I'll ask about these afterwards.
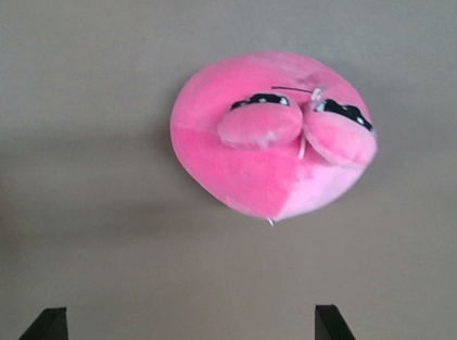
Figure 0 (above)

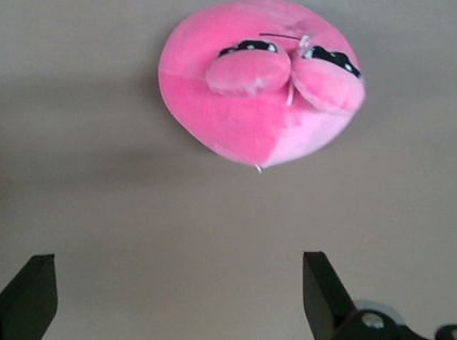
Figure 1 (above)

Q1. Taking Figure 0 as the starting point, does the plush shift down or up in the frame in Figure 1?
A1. up

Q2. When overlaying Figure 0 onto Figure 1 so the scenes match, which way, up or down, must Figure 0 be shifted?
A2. up

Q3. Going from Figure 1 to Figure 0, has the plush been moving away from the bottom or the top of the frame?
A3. the top

